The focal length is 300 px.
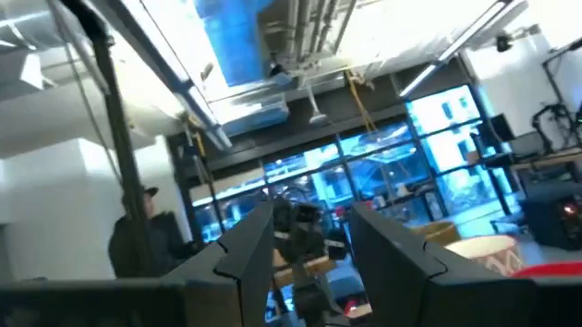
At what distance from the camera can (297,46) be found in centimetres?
335.2

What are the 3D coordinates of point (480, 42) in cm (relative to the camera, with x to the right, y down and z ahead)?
(285.0, -181.0, 447.0)

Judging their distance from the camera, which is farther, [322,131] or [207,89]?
[322,131]

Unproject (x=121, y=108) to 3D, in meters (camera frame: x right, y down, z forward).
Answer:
(-0.454, -0.147, 0.799)

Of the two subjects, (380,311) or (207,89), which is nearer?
(380,311)

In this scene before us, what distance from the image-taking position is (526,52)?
4387 mm

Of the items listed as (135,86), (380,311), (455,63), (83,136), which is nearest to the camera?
(380,311)

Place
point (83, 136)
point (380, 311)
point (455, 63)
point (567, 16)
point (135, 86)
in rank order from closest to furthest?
point (380, 311), point (135, 86), point (83, 136), point (567, 16), point (455, 63)

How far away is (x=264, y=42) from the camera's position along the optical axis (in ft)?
10.366

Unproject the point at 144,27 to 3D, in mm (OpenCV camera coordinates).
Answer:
(-689, -641, 1402)

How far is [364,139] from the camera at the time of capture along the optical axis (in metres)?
4.720

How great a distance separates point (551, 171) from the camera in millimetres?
3842

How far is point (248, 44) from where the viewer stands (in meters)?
3.077

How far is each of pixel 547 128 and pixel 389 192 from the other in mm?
2132

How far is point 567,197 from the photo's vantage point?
119.65 inches

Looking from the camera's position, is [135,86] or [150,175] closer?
[135,86]

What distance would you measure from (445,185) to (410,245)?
5.166 metres

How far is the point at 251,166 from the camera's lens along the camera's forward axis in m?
4.610

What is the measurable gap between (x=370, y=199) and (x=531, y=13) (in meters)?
3.421

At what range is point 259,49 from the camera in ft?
10.473

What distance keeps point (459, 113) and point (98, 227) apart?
5.228 metres

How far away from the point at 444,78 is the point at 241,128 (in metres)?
3.375

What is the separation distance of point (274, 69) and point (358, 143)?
188.1 cm
